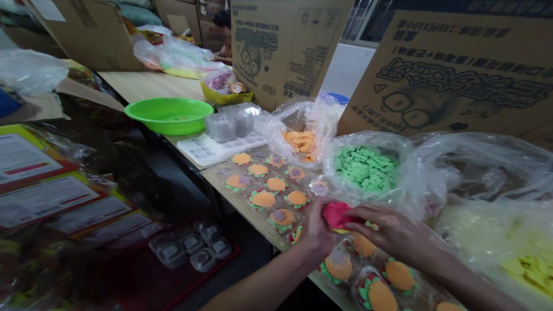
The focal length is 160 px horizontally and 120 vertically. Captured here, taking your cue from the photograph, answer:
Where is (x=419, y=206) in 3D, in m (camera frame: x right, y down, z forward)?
(0.379, 0.178, 0.411)

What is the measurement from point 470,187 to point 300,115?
62.1cm

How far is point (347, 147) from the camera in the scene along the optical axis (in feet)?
2.146

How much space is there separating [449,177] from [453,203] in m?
0.115

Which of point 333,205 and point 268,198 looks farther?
point 268,198

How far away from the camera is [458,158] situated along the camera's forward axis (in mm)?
504

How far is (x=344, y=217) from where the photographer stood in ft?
0.945

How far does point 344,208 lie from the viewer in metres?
0.302

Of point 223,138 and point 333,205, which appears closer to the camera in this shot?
point 333,205

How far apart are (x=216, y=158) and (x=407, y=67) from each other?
0.683m

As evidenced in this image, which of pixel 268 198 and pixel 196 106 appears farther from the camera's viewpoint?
pixel 196 106

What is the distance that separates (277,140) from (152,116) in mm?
571

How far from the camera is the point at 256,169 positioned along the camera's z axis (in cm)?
52.1

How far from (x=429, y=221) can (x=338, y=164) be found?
1.171 ft

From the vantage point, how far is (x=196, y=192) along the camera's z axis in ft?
3.733

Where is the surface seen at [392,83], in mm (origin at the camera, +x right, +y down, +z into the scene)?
(369, -303, 516)

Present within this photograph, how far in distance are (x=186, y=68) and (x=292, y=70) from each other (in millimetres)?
1136

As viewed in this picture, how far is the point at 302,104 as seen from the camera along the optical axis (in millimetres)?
649

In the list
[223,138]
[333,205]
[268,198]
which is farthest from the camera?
[223,138]

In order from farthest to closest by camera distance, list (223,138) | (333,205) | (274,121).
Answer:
(274,121) → (223,138) → (333,205)

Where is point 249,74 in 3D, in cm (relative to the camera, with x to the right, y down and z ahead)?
(-14.8, -59.4, 91.3)

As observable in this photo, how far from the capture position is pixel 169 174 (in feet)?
4.261

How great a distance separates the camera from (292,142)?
71.6 centimetres
